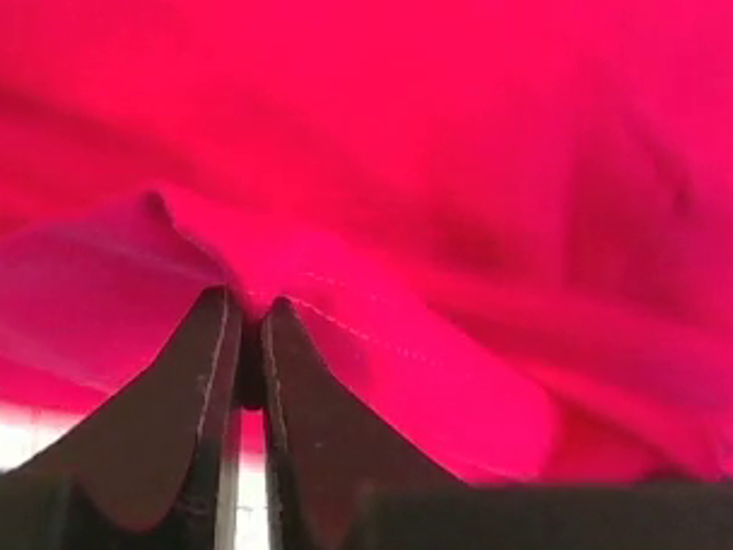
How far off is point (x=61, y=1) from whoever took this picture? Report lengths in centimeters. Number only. 19.8
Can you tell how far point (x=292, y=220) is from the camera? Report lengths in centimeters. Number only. 23.5
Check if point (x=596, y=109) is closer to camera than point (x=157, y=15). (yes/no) No.
